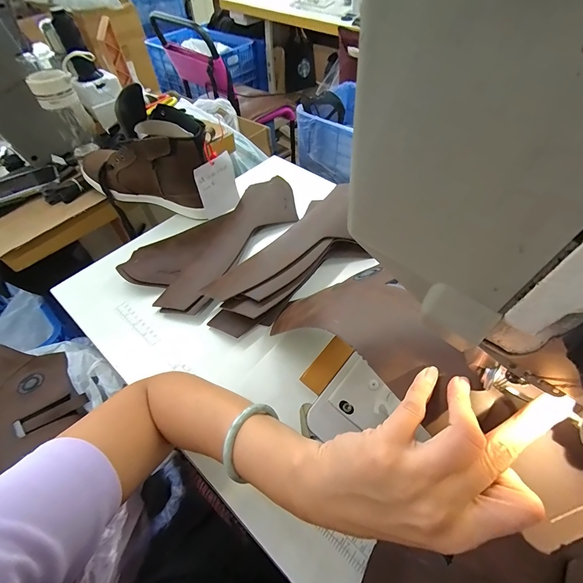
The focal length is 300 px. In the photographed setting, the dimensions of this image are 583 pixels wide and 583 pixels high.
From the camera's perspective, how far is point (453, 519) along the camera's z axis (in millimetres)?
152

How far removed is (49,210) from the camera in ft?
1.868

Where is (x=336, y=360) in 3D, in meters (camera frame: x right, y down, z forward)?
(0.060, 0.092, 0.403)

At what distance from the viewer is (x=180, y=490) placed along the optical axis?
470mm

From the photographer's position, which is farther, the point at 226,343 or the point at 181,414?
the point at 226,343

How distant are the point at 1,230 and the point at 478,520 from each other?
75.8 cm

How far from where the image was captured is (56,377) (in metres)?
0.470

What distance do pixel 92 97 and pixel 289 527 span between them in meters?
0.890

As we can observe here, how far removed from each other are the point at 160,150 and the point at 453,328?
0.485 meters

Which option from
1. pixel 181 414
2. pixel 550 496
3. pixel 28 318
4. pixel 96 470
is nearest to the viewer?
pixel 550 496

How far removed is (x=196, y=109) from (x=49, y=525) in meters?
0.863

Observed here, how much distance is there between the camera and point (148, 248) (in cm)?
52.1

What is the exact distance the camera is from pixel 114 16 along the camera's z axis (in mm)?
1918

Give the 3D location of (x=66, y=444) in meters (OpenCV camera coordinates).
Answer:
(-0.173, 0.118, 0.235)

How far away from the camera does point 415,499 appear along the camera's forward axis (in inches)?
6.04

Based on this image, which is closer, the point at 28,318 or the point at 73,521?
the point at 73,521

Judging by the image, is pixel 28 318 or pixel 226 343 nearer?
pixel 226 343

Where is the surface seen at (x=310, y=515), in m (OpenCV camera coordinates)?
(0.012, 0.143, 0.194)

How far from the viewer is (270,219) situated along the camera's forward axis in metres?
0.561

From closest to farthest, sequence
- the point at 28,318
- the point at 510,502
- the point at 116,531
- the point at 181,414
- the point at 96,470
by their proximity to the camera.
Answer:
1. the point at 510,502
2. the point at 96,470
3. the point at 181,414
4. the point at 116,531
5. the point at 28,318

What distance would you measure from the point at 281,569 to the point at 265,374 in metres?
0.195

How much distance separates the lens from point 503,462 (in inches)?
6.23

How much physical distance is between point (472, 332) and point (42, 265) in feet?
2.417
